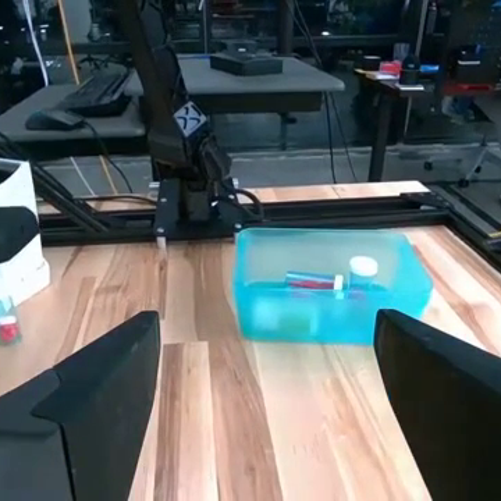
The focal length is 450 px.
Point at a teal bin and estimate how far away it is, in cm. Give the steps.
Location: (287, 312)
Endpoints: (234, 285), (431, 288)
Size in the image = sqrt((431 - 234)^2 + (288 - 285)^2) = 197 px
Actual size ≈ 17.6 cm
Distance from the camera = focal length * actual size / size in the image = 450 * 17.6 / 197 = 40.2 cm
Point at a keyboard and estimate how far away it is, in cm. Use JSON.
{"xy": [99, 99], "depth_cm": 103.6}
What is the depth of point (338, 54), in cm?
328.1
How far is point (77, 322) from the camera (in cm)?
46.4
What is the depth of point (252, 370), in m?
0.399
